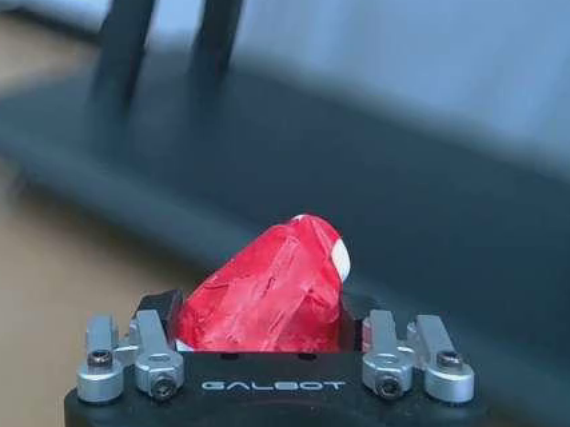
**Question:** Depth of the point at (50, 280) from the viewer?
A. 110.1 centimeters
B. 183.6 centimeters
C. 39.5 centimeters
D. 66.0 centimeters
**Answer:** C.

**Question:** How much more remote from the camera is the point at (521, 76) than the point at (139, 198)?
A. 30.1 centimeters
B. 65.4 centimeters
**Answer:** A.

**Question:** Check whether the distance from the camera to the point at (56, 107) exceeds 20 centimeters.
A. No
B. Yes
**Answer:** B.

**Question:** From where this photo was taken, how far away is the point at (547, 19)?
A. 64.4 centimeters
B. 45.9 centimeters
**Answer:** A.

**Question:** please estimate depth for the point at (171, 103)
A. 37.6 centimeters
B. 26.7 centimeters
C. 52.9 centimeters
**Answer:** C.

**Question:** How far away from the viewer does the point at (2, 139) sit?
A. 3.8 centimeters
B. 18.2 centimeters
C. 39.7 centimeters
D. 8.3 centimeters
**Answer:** C.

